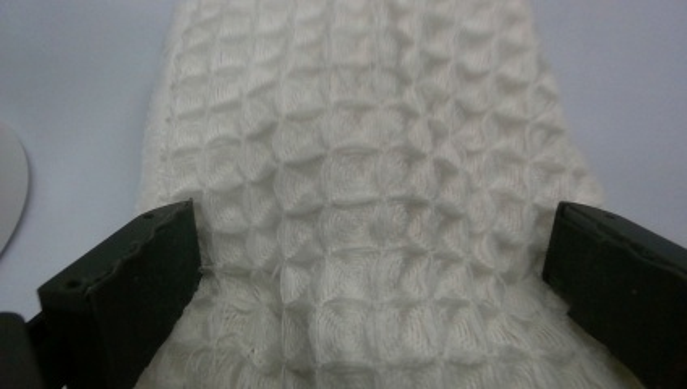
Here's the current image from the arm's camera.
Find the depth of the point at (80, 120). ~13.5 cm.
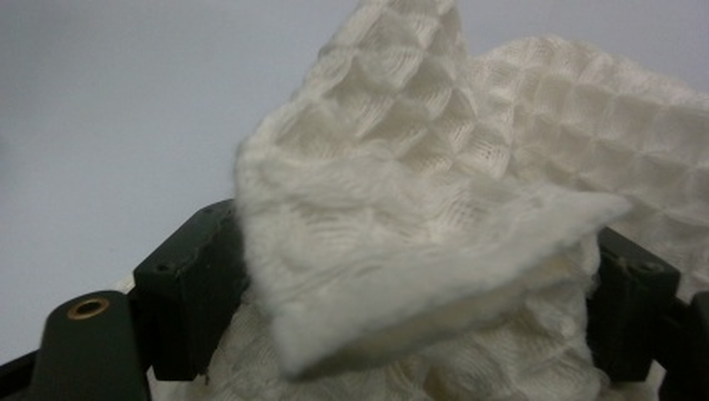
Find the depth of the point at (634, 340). ~6.7 cm.
